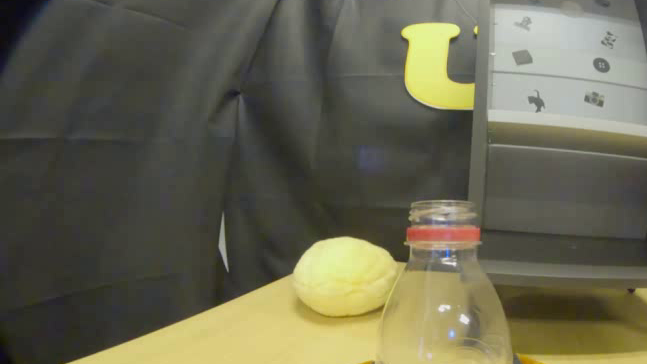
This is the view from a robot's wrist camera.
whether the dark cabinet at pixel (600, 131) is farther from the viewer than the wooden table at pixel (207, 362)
No

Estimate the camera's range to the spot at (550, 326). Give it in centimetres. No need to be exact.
Approximately 34 cm

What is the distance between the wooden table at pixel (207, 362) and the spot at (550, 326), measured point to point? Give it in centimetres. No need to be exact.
Approximately 50 cm

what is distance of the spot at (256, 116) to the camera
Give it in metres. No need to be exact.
Approximately 0.96 m

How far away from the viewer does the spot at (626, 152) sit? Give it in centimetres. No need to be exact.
Approximately 35 cm

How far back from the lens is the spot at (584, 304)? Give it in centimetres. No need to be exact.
Approximately 38 cm

